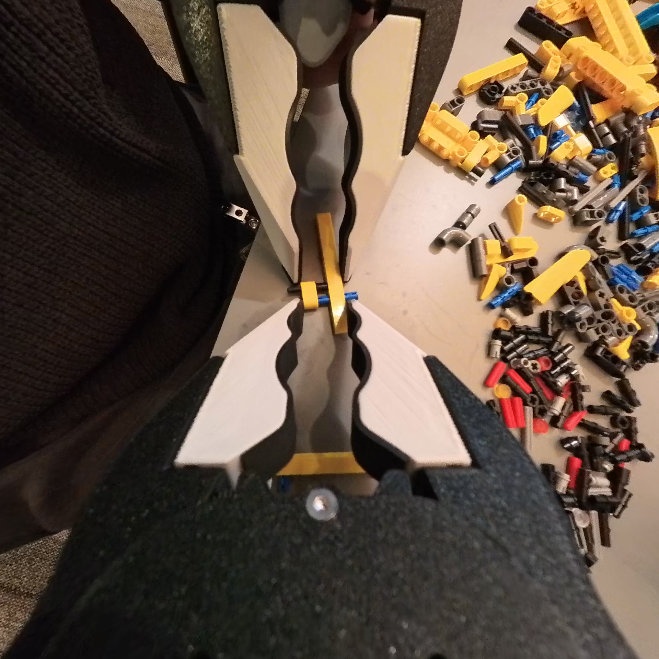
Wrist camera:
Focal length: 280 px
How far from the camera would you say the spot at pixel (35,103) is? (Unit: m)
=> 0.133 m
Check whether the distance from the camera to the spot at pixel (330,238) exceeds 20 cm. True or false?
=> false
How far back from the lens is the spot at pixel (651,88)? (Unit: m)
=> 0.183 m
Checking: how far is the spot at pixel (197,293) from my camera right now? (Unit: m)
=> 0.217 m
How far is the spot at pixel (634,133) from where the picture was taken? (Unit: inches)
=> 7.4 in
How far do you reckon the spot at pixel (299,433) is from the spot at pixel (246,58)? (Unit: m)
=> 0.155 m
